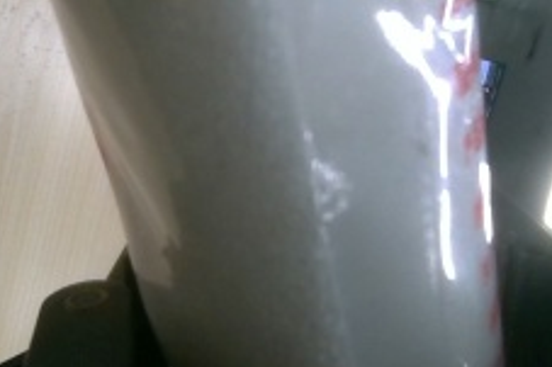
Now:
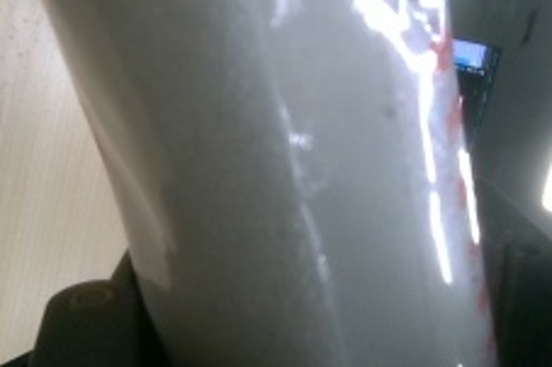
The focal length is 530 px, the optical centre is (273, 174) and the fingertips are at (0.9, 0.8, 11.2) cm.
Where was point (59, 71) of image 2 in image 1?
[69, 96]
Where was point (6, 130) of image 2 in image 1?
[13, 156]
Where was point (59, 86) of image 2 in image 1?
[68, 112]
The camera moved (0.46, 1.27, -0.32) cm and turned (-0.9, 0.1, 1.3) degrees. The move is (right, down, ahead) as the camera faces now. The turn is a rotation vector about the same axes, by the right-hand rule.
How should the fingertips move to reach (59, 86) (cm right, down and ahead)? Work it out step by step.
Match in image 1: (68, 112)
Lens distortion: small
With the camera's turn undone = (68, 112) rotated by (0.9, -0.1, -1.3) degrees = (65, 108)
Shift in y = 108 - 86 = 22 px
Pixels from centre = 108 - 174 = -66 px
Depth = (focal length * move down - pixels from centre * move ahead) / shift = (530 * 1.27 - (-66) * (-0.32)) / 22 = (673.1 - 21.12) / 22 = 651.98 / 22 = 29.6 cm
Right of the camera = (x - centre x) * depth / focal length = (59 - 273) * 29.6 / 530 = -12.0 cm
Down from the camera = (y - centre y) * depth / focal length = (86 - 174) * 29.6 / 530 = -4.9 cm
Offset = (right, down, depth) - fingertips = (-12.0, -4.9, 29.6) - (0.9, 0.8, 11.2) = (-12.9, -5.7, 18.4) cm
Between the fingers? no
